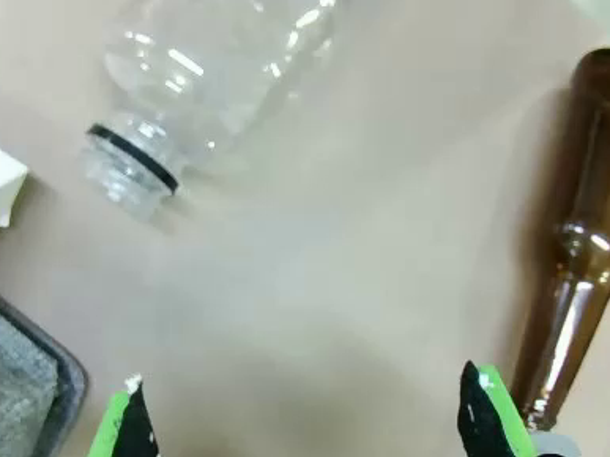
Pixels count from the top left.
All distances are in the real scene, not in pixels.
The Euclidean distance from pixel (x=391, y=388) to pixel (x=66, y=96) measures 0.202 metres.
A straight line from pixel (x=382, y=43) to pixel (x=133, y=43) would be 0.122 metres long.
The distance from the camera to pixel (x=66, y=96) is 0.249 metres.
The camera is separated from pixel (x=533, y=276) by 0.273 metres.
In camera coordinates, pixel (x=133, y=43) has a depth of 0.258 metres.
